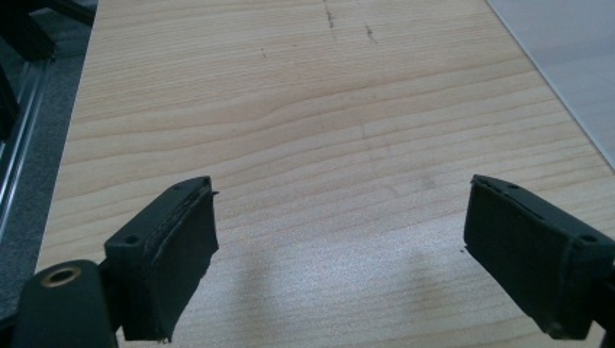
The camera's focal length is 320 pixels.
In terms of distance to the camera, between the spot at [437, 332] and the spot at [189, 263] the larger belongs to the spot at [437, 332].
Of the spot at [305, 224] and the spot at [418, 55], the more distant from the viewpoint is the spot at [418, 55].
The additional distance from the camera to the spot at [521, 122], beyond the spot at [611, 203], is 2.1 cm.
